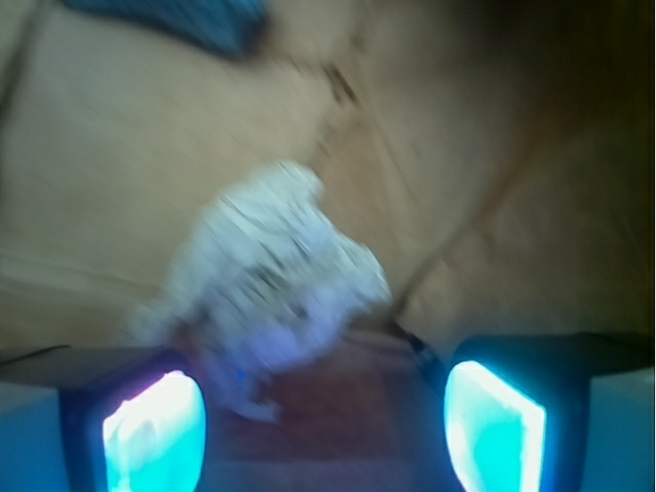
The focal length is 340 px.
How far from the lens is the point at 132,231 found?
0.365 ft

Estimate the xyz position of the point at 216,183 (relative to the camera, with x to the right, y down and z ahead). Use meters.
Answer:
(-0.032, -0.022, 0.113)

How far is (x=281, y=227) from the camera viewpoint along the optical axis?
115mm

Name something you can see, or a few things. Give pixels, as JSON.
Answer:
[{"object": "white paper", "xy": [274, 290]}]

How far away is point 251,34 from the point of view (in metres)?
0.10

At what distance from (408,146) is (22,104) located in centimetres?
12.8

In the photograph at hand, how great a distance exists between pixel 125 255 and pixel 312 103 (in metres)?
0.08

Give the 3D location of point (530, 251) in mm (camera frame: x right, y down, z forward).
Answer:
(80, 0, 121)

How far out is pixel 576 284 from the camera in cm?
12.0

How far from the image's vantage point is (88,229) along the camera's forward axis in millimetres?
109

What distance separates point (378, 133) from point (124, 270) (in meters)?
0.10

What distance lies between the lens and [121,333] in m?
0.11

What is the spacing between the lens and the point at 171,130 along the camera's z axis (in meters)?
0.11

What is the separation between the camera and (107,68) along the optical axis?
10.1 centimetres
